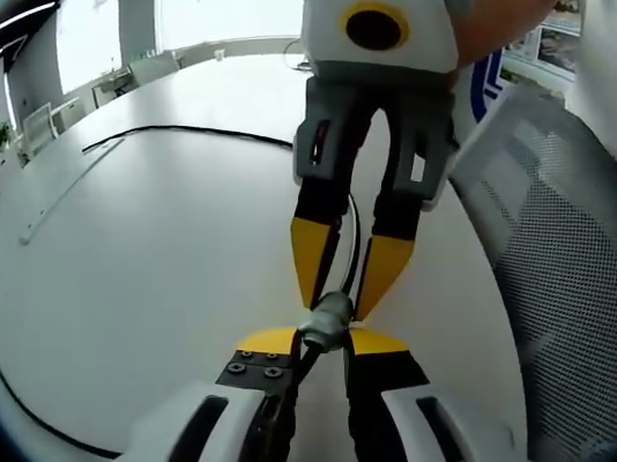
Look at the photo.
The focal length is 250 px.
greater camera distance (the point at (477, 355), the point at (254, 84)): the point at (254, 84)
distance camera to the point at (348, 191): 13.3cm
3D distance between the point at (477, 355) and the point at (240, 261): 19.1cm
deeper object, the point at (364, 150) vs the point at (484, 337): the point at (364, 150)
depth at the point at (291, 193): 24.4cm
the point at (240, 261) distance from lens: 18.4cm
the point at (348, 191) to the point at (254, 84) straight line: 67.0cm
